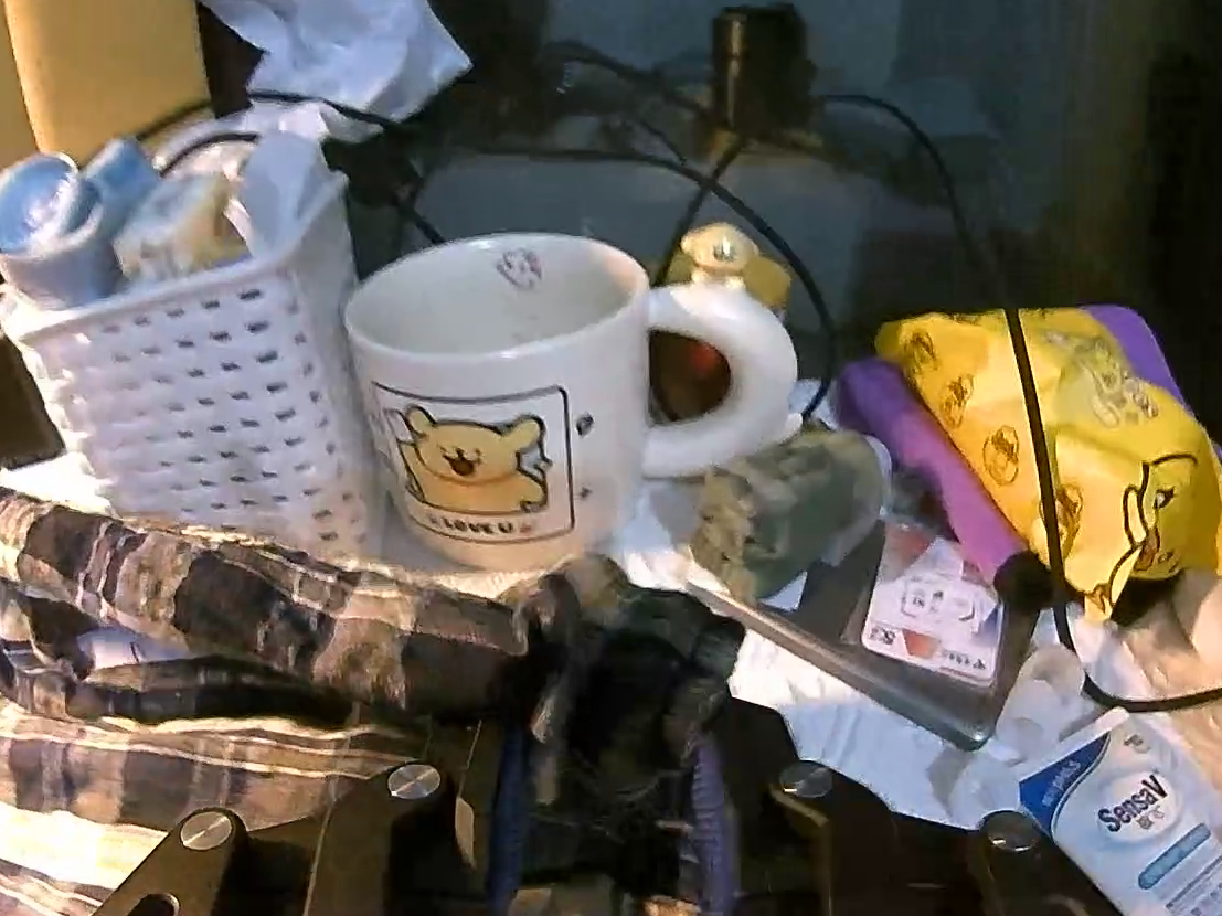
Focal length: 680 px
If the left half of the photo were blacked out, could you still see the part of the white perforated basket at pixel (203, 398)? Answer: no
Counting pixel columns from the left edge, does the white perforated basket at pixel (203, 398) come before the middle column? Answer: yes
